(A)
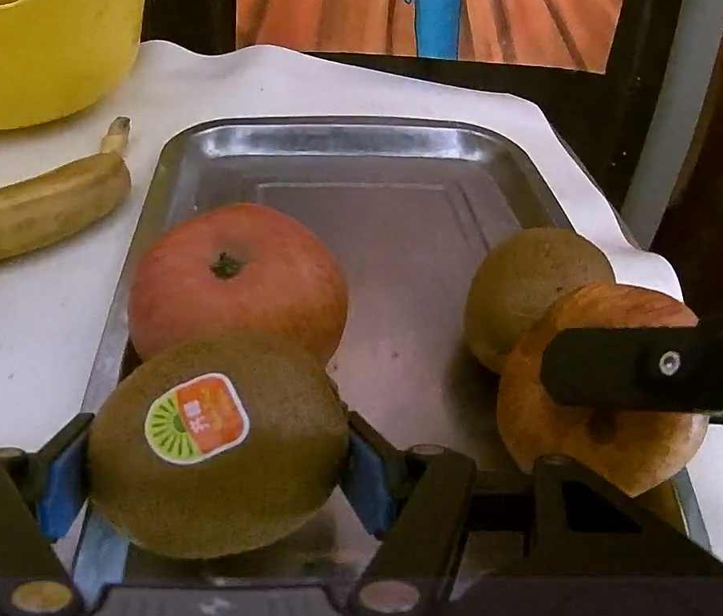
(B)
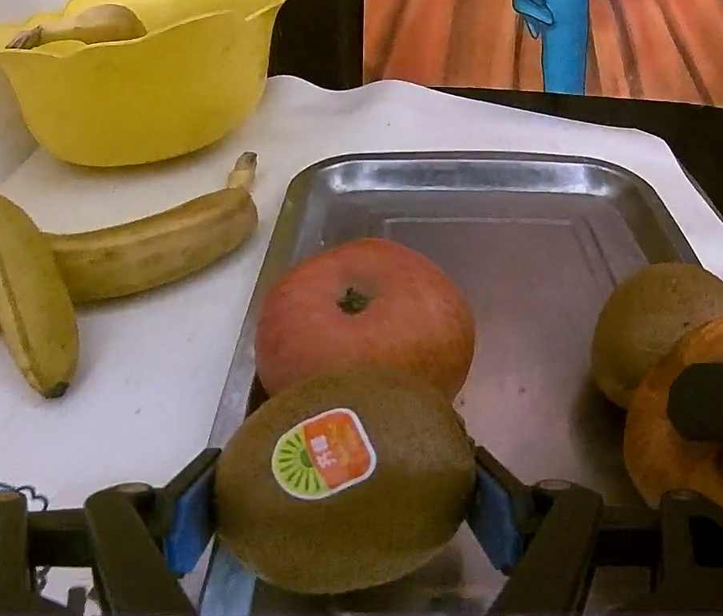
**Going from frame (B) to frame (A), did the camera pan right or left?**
right

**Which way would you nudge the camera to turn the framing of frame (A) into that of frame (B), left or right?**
left

